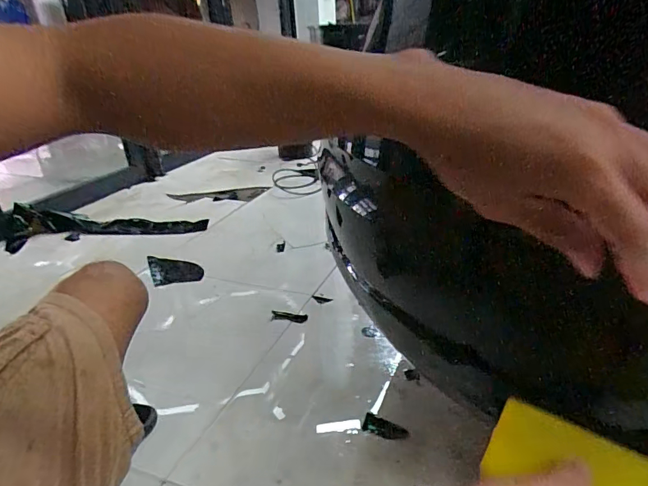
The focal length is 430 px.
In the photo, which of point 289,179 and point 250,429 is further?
point 289,179

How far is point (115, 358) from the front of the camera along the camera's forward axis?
0.488m

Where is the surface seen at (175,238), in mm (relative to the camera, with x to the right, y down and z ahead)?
(-552, -16, 1667)

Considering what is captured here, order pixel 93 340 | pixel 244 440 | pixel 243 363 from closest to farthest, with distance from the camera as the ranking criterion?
pixel 93 340 < pixel 244 440 < pixel 243 363

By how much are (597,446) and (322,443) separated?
61.7 centimetres

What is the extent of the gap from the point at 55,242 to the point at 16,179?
627 mm

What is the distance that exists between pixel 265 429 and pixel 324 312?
1.328 ft

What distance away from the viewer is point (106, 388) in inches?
18.69

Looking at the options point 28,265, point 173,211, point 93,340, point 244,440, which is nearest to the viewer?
point 93,340

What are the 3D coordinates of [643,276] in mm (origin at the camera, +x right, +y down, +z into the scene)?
(143, 15, 183)

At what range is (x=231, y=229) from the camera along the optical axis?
1683 millimetres

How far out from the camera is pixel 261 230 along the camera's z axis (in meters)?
1.639

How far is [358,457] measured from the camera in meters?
0.782

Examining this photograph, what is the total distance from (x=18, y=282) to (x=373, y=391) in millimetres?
1359

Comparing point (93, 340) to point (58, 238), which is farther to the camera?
point (58, 238)

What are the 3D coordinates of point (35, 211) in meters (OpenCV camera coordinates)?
(-1.080, -0.119, 1.715)

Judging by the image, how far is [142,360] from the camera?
101.6 centimetres

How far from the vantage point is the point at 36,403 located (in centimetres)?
42.4

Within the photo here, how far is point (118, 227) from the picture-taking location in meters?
1.715

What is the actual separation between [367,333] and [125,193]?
4.922ft

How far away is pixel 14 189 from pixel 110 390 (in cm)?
195.4

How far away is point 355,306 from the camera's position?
1176mm

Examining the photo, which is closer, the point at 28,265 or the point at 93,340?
the point at 93,340
